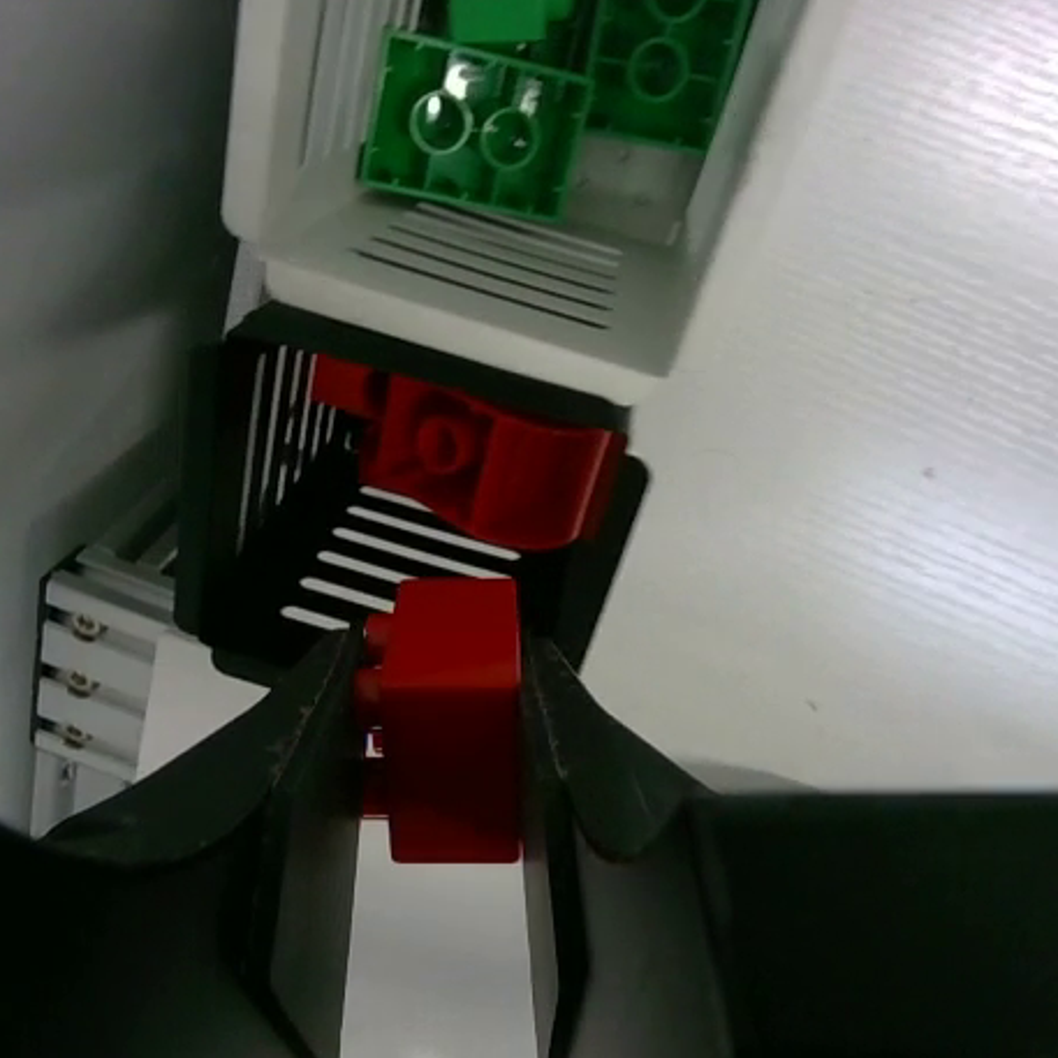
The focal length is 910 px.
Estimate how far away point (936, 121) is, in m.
0.215
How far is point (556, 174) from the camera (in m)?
0.206
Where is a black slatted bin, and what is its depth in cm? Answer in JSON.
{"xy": [297, 552], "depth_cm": 23.0}
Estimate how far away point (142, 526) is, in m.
0.379
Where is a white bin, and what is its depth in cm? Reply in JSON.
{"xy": [579, 306], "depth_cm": 17.1}
